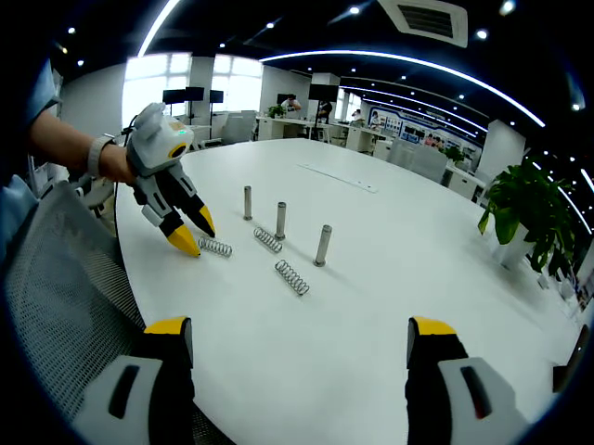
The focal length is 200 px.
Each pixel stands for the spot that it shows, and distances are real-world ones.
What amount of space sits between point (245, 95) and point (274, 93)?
99.9 centimetres

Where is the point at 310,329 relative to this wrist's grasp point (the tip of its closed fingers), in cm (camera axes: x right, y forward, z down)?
(0.6, 5.8, 4.2)

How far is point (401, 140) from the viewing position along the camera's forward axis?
1216 millimetres

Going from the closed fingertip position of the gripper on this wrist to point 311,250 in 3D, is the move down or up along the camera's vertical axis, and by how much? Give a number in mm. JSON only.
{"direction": "up", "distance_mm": 30}

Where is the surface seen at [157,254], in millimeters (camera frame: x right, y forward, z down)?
(-214, 233, 38)

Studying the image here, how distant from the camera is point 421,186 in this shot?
706mm

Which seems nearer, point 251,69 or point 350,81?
point 251,69

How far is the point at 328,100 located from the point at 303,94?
327.3 cm

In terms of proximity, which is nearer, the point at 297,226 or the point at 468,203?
the point at 297,226

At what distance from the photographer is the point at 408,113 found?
538.7 cm

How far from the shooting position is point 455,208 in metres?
0.576

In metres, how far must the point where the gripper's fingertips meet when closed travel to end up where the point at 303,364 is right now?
0.067

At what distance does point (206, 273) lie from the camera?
224mm

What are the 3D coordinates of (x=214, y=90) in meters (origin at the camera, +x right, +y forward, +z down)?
(-1.993, 3.370, -3.237)

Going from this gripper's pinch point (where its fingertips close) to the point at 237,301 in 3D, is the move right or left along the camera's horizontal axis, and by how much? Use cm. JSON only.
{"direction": "left", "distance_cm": 7.5}

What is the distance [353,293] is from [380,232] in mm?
174

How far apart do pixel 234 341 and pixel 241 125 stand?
2.784 m

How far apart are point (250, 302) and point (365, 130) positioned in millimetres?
5345

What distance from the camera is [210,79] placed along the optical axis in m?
3.231

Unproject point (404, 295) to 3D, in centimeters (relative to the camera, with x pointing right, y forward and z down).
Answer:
(14.2, 23.0, 9.0)

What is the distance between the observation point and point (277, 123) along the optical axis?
3556 millimetres

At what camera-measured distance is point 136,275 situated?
0.630 ft

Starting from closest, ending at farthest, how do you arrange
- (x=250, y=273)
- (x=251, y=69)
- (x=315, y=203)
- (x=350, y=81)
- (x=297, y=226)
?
1. (x=250, y=273)
2. (x=297, y=226)
3. (x=315, y=203)
4. (x=251, y=69)
5. (x=350, y=81)

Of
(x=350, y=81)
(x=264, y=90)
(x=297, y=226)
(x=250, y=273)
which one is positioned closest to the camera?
(x=250, y=273)

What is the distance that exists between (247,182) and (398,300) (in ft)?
1.423

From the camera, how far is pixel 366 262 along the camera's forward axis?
0.280m
